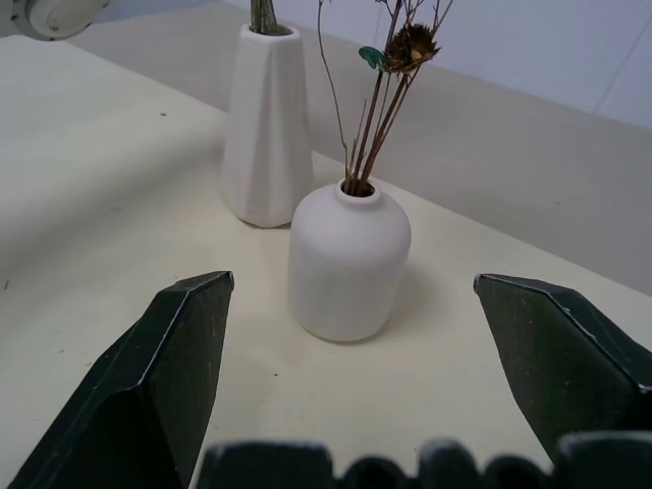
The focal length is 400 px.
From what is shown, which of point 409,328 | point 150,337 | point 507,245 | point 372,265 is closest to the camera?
point 150,337

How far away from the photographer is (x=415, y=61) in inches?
7.47

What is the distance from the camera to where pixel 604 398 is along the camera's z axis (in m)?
0.062

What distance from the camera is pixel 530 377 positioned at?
0.080m

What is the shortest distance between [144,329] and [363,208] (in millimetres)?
167

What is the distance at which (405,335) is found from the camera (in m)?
0.281

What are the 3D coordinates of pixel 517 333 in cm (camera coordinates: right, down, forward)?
(4.1, 1.9, 8.4)

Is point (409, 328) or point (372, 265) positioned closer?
point (372, 265)

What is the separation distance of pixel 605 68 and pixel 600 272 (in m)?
0.379

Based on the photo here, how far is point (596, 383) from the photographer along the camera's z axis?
0.063 metres

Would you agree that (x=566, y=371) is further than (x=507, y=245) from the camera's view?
No

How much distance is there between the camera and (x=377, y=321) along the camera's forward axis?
25.8 cm

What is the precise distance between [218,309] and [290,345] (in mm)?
179

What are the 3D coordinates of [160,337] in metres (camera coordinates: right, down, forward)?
(-0.026, 0.015, 0.065)

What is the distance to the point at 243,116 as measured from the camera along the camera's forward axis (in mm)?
286

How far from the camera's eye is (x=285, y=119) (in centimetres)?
28.9

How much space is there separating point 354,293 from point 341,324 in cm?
2.7

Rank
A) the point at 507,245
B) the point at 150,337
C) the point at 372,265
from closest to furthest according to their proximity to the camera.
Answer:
the point at 150,337 < the point at 372,265 < the point at 507,245

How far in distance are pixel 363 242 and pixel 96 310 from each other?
7.32 inches

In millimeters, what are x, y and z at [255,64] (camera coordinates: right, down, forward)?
(-43, -118, 264)

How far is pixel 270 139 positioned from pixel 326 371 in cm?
16.6

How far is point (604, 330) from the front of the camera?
0.066 metres

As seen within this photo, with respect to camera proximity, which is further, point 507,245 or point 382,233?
point 507,245
